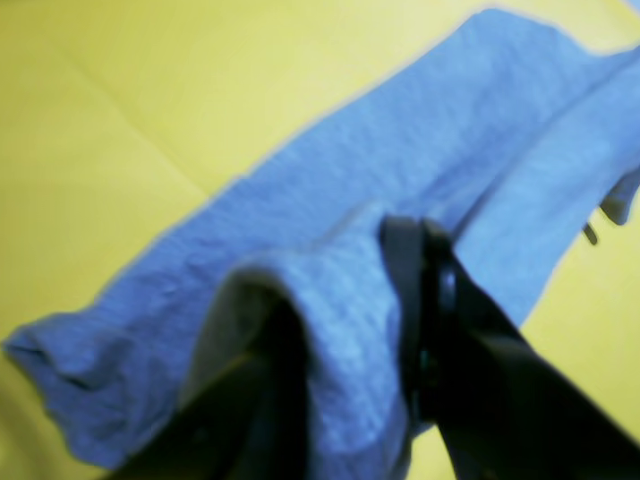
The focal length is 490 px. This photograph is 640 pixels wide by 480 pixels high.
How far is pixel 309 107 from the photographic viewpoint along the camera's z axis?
1.387 feet

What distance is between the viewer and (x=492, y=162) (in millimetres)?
432

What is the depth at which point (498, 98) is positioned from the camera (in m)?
0.477

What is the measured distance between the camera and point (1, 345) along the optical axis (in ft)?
0.992

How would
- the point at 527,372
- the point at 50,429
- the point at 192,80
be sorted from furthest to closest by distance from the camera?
the point at 192,80 > the point at 50,429 > the point at 527,372

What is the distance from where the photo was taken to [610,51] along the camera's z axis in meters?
0.564

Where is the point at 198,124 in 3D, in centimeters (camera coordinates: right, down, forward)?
(-8.9, -8.7, 39.4)

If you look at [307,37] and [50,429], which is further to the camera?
[307,37]

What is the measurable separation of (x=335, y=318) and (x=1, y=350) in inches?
11.16

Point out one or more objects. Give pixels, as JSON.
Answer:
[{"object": "cloth", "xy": [345, 344]}]

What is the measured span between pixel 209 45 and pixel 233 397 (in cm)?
40.8

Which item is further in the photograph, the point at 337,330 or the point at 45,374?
the point at 45,374

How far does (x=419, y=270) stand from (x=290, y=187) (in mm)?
289

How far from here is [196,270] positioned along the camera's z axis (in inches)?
13.35

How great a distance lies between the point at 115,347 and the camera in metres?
0.307

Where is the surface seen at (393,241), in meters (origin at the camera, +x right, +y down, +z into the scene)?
(0.016, 0.000, 0.106)

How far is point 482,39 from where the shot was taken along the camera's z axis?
20.04 inches

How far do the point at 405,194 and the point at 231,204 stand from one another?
136 millimetres
